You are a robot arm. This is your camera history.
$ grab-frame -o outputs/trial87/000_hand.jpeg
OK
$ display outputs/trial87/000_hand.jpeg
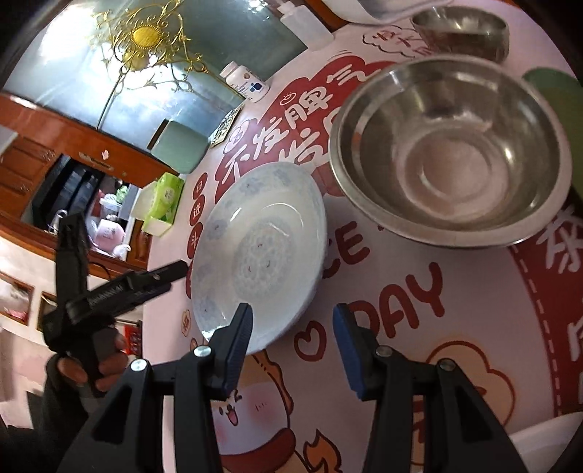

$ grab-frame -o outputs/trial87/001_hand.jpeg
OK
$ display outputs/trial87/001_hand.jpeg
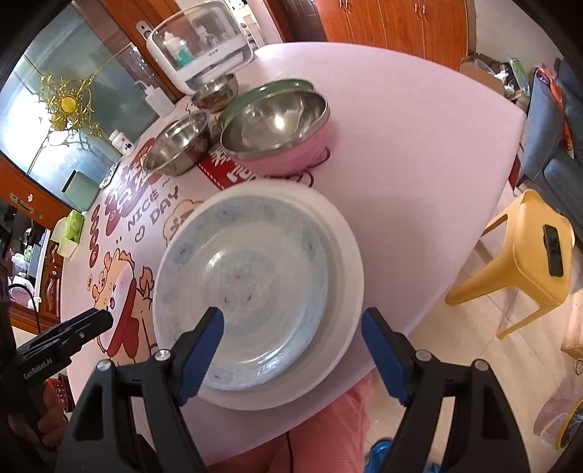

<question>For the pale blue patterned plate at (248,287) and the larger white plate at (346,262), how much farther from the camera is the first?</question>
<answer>4.0 centimetres</answer>
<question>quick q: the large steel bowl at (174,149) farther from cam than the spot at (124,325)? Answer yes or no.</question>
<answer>yes</answer>
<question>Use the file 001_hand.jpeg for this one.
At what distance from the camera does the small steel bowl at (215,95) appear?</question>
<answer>34.0 centimetres</answer>
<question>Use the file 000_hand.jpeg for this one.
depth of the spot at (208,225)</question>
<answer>25.2 centimetres</answer>
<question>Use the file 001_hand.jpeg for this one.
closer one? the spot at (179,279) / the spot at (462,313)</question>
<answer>the spot at (179,279)</answer>
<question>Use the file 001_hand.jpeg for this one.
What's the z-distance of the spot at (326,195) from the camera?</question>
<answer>22.3 centimetres</answer>
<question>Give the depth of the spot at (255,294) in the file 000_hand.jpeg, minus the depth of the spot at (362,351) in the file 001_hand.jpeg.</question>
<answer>4.6 centimetres</answer>
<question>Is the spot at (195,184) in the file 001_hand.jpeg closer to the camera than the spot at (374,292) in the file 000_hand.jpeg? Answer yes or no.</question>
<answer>no</answer>
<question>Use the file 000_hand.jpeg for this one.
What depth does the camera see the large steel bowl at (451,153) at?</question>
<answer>12.0 centimetres</answer>
